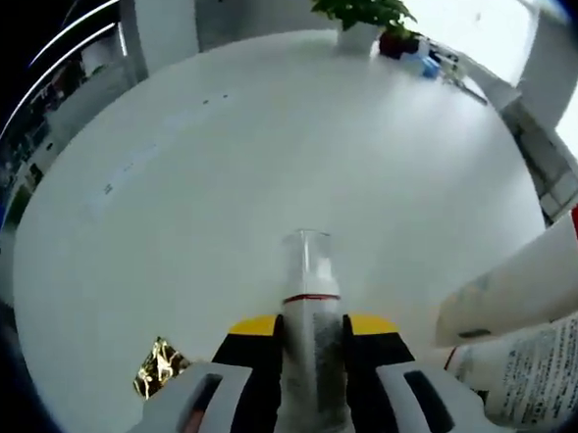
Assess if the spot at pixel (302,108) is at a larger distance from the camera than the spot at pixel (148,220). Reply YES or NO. YES.
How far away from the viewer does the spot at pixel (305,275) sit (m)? About 0.114 m.
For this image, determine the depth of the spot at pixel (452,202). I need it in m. About 0.171 m.
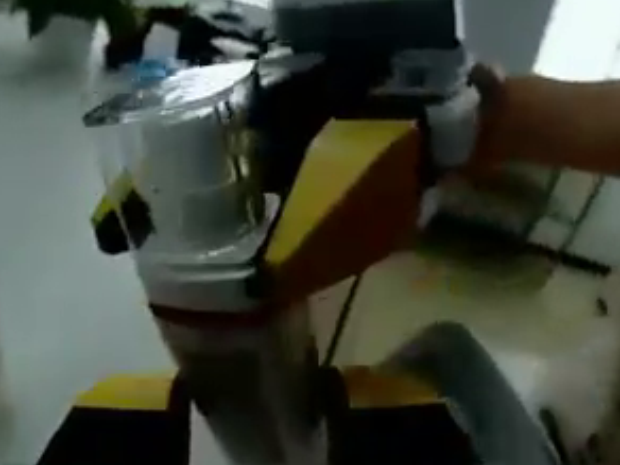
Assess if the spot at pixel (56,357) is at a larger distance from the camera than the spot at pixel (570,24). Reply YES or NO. NO.
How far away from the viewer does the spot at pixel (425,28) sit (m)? About 0.154 m.
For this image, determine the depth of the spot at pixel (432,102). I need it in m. About 0.118 m.
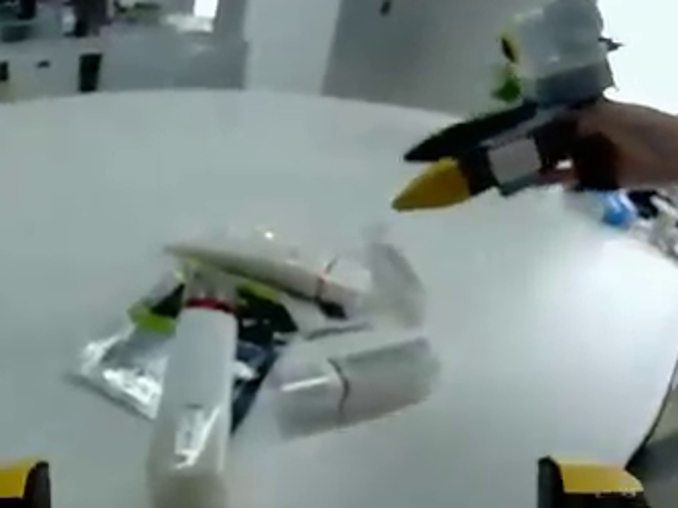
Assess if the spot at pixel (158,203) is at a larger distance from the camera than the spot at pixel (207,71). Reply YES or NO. NO.
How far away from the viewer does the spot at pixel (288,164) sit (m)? About 0.646 m.
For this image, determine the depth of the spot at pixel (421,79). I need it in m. About 2.935 m.
